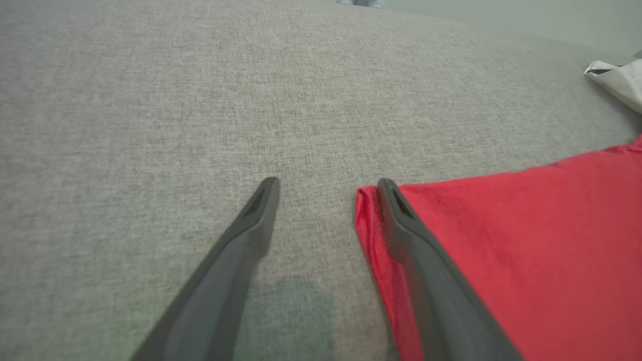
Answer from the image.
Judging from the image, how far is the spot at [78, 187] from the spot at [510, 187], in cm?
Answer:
18.1 centimeters
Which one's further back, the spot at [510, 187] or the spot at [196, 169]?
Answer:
The spot at [510, 187] is the farther one.
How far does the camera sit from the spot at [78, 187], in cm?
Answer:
That's 8.3 centimeters.
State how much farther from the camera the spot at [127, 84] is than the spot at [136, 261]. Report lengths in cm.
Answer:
Around 3.2 centimeters deeper.
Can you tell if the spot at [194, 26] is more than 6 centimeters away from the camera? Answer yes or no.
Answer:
yes
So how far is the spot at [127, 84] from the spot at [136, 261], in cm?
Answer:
Looks like 8.0 centimeters.
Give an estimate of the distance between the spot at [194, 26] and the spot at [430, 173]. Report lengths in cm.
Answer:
Straight line: 15.1 centimeters.
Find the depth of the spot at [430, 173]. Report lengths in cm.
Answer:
Maybe 11.5 centimeters.
